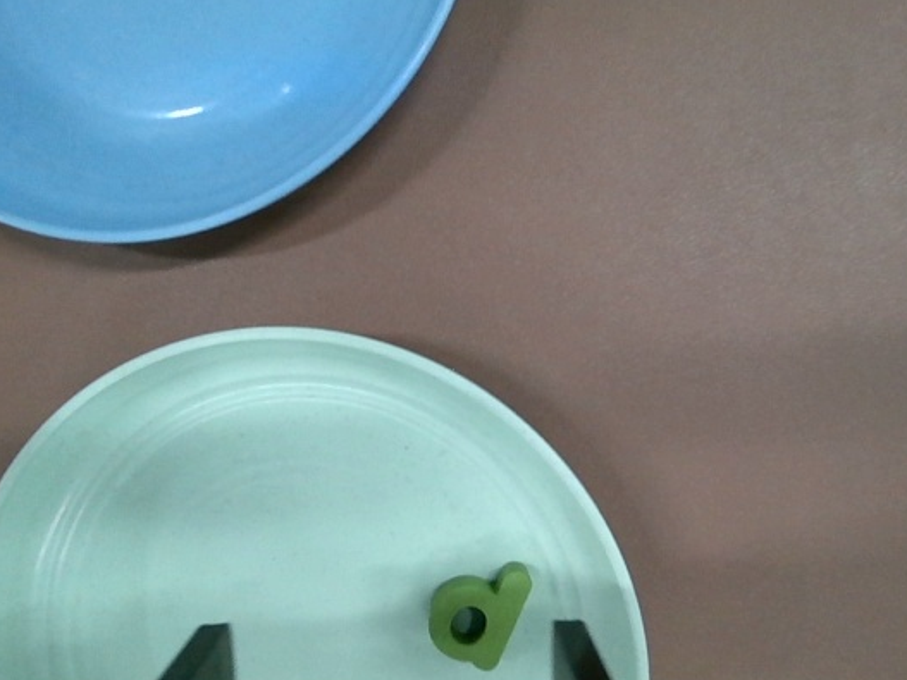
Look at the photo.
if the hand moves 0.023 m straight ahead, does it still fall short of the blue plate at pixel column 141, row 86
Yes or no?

Yes.

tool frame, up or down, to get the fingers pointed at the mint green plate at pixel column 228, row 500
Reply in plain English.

In gripper coordinates, pointing straight at the mint green plate at pixel column 228, row 500 requires the gripper to move up.

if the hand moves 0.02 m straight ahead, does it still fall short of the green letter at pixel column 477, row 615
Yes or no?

Yes.

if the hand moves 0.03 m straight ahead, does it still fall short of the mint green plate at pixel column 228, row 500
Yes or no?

Yes.

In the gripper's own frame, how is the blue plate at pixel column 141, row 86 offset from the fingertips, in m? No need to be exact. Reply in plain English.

In the end effector's frame, the offset from the fingertips to the blue plate at pixel column 141, row 86 is 0.08 m left, 0.15 m up and 0.05 m forward.

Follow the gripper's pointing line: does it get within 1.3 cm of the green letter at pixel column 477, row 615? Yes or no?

No.

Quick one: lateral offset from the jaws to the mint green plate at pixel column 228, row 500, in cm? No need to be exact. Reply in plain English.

Compared with the fingertips, the mint green plate at pixel column 228, row 500 sits off to the side by 5 cm left.

